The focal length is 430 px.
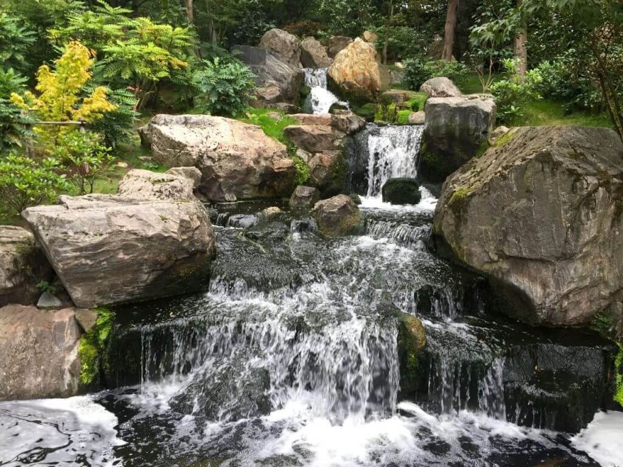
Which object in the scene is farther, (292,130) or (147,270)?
(292,130)

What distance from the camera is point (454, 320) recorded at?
311 inches

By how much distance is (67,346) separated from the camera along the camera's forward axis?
22.6 ft

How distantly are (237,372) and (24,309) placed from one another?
12.4 ft

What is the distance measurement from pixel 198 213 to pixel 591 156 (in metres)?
7.26

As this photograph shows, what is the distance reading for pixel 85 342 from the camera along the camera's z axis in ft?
22.9

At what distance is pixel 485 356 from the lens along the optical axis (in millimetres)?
6699

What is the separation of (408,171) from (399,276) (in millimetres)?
6646

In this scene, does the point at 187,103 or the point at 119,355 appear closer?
the point at 119,355

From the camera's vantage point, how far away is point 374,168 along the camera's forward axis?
14.9 metres

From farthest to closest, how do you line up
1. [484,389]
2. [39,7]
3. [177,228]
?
[39,7] → [177,228] → [484,389]

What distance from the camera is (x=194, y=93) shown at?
17125mm

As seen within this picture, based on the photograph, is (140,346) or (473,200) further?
(473,200)

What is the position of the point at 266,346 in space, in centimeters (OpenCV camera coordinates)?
(-77, 193, 728)

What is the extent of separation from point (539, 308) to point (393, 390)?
299 centimetres

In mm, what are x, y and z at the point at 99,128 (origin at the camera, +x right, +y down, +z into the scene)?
(-6271, -3104, 12625)

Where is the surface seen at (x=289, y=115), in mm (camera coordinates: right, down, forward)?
(-870, -4740, 17188)

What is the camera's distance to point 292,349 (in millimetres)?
7160

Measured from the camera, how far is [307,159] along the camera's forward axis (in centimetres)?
1511

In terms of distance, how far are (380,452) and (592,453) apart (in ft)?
9.48

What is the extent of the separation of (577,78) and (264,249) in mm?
8216

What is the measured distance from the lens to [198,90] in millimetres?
17109

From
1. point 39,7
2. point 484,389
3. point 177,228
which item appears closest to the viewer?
point 484,389
